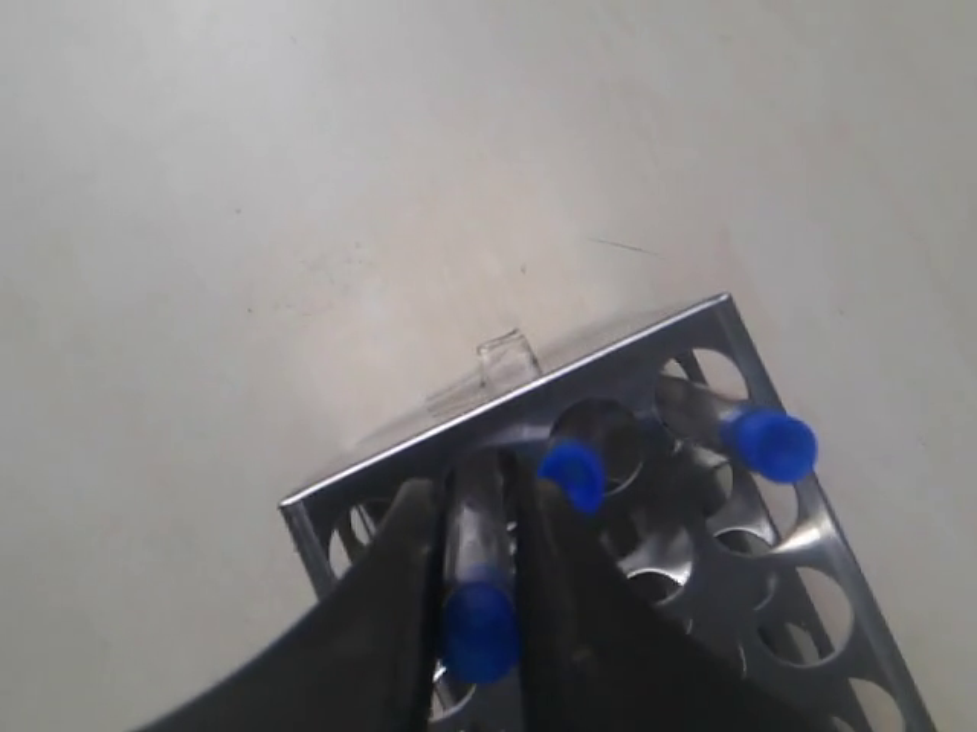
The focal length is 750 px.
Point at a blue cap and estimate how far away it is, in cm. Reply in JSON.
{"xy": [571, 464], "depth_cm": 12.9}
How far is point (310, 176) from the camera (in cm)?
25.0
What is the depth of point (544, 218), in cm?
25.3
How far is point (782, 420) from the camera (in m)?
0.130
